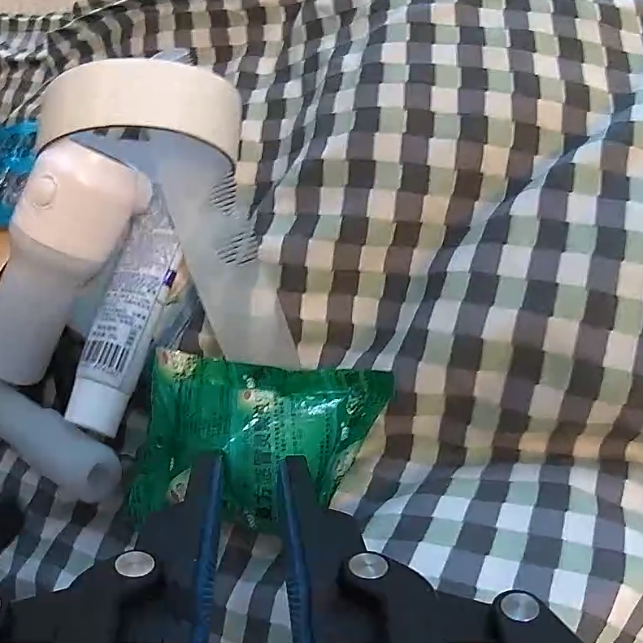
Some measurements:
Q1. Does nudging the white tube toward the right edge of the picture mean closing in on the green packet at pixel <257, 420> sideways? Format: JSON
A1. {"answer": "yes"}

Q2. If I drag the white hair dryer straight away from the green packet at pixel <257, 420>, which way does it move in the image, left or right? Format: JSON
A2. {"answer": "left"}

Q3. Pushing the white tube over toward the white cylinder at pixel <13, 416>: right or left, camera view? Format: JSON
A3. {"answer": "left"}

Q4. Suppose the picture is shown in a mirror. Does the white hair dryer then appear on the left? Format: JSON
A4. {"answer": "no"}

